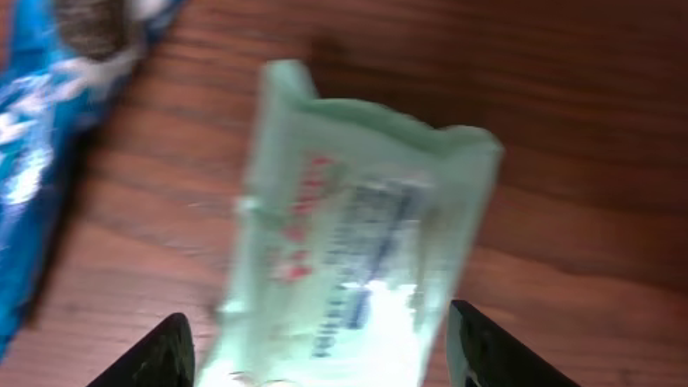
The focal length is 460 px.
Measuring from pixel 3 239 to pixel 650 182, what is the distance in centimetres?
22.1

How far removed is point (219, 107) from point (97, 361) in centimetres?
10.4

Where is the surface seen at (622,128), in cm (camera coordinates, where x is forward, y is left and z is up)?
(17.5, -10.2, 2.4)

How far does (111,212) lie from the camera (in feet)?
0.529

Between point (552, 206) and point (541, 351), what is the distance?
0.175 ft

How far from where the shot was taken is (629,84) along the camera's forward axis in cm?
17.5

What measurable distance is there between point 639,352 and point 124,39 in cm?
21.0

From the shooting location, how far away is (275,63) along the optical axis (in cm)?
16.5

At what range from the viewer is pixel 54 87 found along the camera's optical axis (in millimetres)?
127

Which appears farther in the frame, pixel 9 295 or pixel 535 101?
pixel 535 101

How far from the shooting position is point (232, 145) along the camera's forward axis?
164 millimetres

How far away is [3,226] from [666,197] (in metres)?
0.226

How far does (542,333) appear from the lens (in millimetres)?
174

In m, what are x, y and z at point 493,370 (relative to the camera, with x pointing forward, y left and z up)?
(0.075, -0.024, -0.028)

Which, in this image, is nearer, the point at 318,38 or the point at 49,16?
the point at 49,16

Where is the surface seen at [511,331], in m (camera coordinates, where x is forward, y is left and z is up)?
(0.174, -0.061, -0.051)

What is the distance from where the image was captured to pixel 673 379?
0.179 meters

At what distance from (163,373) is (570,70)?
0.168 m

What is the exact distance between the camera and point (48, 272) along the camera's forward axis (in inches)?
6.30

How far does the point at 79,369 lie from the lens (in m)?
0.162

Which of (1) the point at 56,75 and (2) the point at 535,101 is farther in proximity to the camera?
(2) the point at 535,101
